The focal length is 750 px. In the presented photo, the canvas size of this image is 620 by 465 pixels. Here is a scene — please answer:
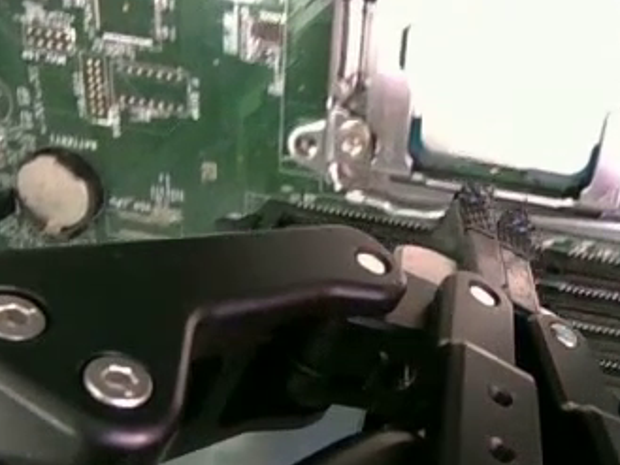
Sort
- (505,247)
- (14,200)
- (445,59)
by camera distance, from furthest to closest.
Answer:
(14,200), (445,59), (505,247)

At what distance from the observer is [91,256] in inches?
3.52

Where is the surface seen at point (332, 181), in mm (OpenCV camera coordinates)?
(6, -12, 188)

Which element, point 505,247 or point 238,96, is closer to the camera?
point 505,247

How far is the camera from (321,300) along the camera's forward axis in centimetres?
10.1

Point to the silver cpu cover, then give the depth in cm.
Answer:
(370,57), 16.9 cm

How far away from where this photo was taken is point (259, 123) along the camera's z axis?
7.45 inches

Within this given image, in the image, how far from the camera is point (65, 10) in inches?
7.56

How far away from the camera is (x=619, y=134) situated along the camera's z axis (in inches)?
6.22

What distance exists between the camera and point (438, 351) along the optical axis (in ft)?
0.33

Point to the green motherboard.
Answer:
[104, 17]

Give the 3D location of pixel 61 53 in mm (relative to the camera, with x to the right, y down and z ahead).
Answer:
(-60, -43, 197)

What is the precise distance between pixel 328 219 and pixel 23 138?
8.4 centimetres

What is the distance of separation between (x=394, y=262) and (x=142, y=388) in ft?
0.17

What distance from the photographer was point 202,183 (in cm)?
20.1

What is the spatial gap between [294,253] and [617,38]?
9.0cm

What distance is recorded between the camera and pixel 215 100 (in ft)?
0.62

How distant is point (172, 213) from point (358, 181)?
54mm

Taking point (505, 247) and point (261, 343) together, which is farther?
point (505, 247)
